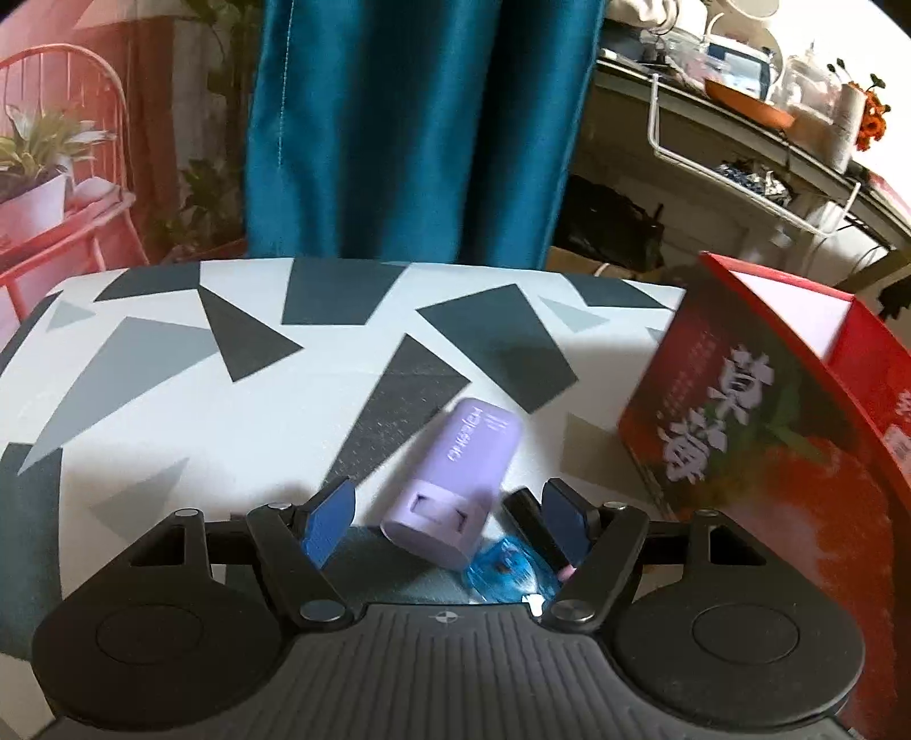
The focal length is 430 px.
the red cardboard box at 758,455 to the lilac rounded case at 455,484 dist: 13.1 cm
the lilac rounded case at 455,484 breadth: 3.8 cm
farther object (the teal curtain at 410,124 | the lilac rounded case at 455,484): The teal curtain
